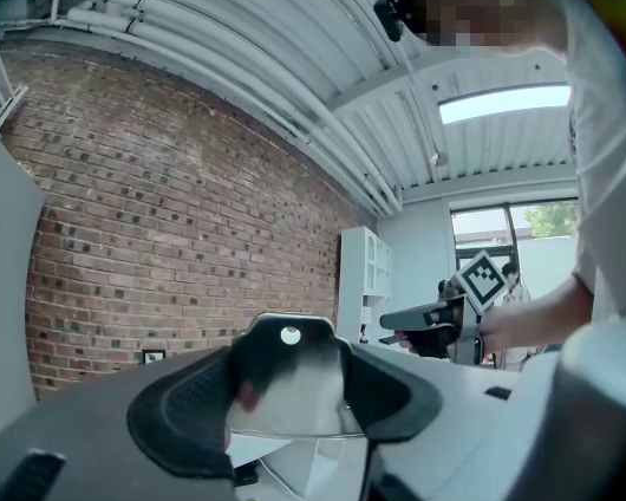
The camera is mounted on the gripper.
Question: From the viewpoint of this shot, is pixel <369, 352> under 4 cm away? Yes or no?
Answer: no

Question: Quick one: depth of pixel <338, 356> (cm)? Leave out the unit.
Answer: 8

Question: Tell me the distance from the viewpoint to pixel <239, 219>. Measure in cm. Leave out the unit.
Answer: 103

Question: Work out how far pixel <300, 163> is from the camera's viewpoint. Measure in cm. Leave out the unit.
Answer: 155

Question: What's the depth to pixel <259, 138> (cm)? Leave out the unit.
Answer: 120

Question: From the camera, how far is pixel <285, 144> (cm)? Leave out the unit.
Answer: 142

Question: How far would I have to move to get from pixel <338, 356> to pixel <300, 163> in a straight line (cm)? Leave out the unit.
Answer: 171

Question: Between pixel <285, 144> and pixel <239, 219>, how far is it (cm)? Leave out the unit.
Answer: 86

